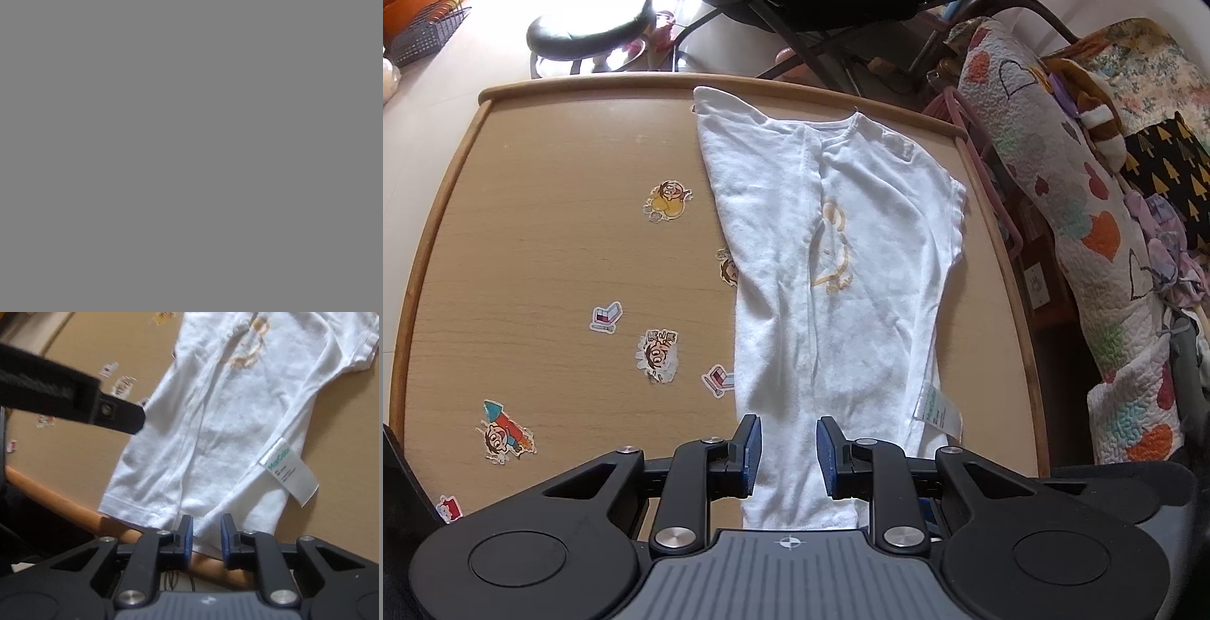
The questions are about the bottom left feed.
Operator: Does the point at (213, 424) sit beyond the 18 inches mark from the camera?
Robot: no
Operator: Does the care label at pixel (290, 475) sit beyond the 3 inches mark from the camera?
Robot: yes
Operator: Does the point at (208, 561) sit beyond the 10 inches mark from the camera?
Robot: no
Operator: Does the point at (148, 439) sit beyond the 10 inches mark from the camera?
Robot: no
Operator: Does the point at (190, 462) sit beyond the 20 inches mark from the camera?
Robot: no
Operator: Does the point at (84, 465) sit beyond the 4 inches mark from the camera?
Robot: yes
